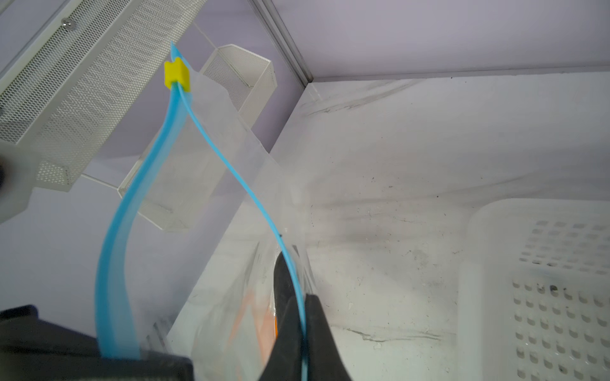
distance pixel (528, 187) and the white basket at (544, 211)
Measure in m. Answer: 0.125 meters or so.
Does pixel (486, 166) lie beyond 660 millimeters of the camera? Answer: nope
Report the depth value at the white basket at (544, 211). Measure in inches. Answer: About 7.1 inches.
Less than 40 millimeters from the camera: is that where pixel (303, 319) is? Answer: nope
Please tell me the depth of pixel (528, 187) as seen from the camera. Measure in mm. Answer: 273 millimeters from the camera.
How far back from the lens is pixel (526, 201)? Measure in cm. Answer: 18.9 centimeters from the camera.
